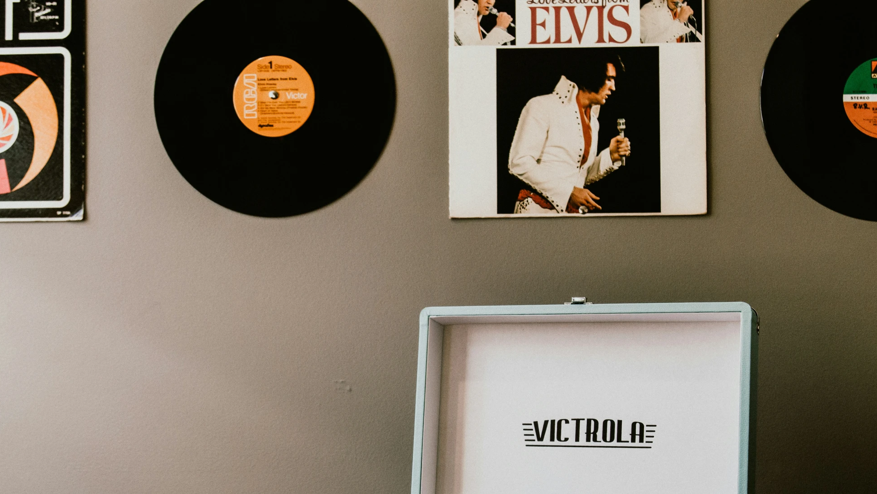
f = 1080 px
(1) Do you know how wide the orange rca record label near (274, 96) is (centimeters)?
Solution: Approx. 10.0 cm.
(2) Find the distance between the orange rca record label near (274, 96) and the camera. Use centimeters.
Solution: Approx. 134.6 cm.
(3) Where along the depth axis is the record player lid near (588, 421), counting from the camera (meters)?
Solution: Approx. 1.177 m.
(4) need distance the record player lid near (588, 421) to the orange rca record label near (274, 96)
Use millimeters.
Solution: Approx. 557 mm.
